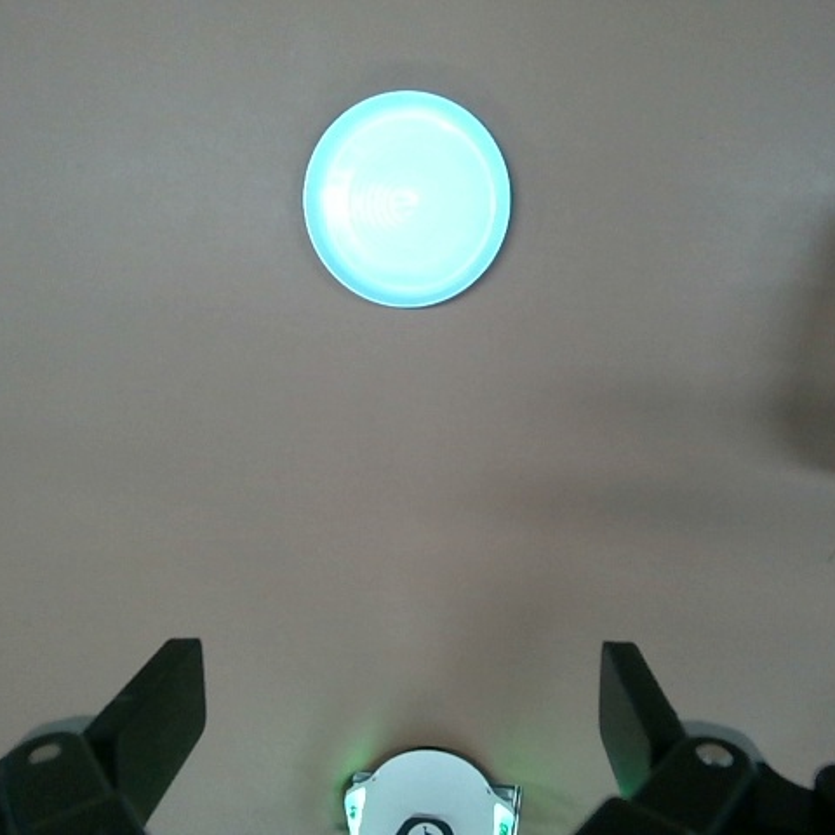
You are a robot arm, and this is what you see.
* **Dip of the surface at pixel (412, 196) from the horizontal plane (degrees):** 1
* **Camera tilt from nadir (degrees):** 13
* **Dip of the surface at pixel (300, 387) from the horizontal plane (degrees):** 0
